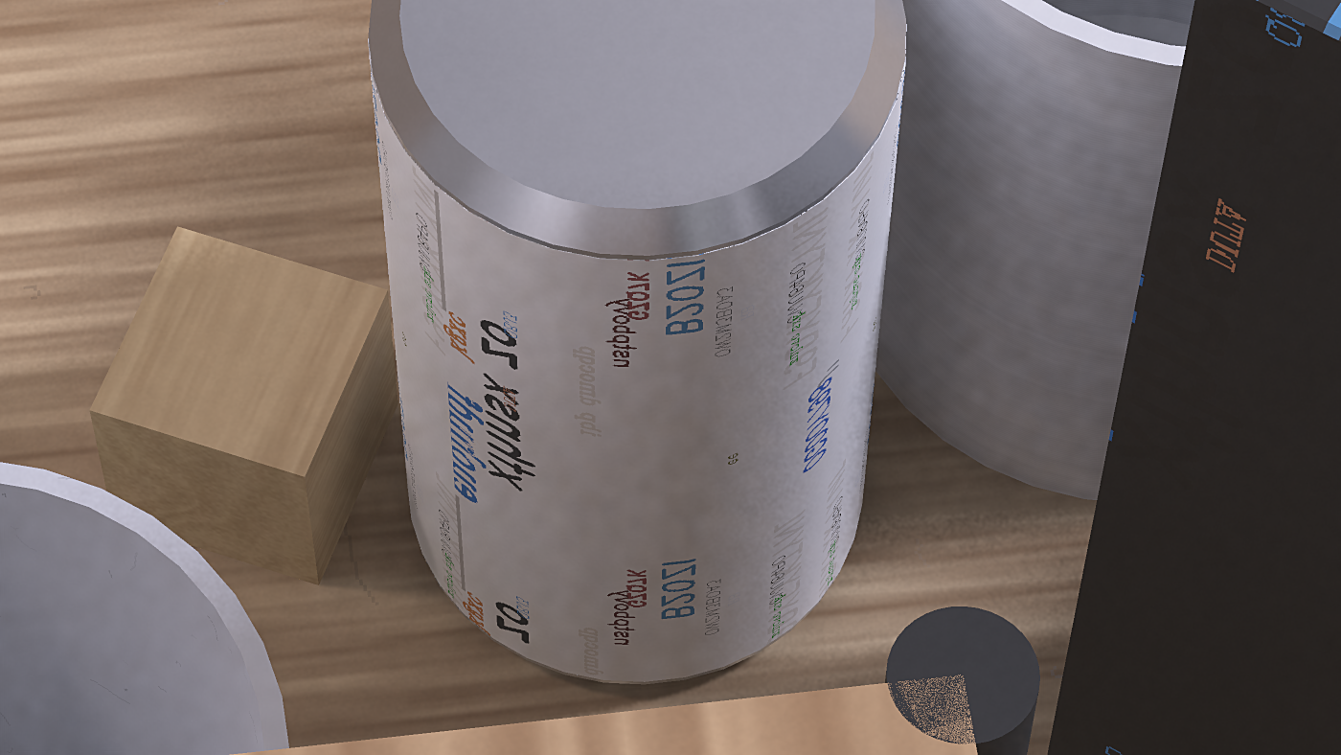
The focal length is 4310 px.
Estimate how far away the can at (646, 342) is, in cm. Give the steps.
Physical size ≈ 6.4 cm
Endpoints: (395, 342), (877, 342)
Apparent size = 877 − 395 = 482 px
Depth = focal length × physical size ÷ apparent size = 4310 × 6.4 ÷ 482 = 57.2 cm
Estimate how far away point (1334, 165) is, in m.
0.418
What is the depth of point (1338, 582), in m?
0.479
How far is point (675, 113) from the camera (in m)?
0.517
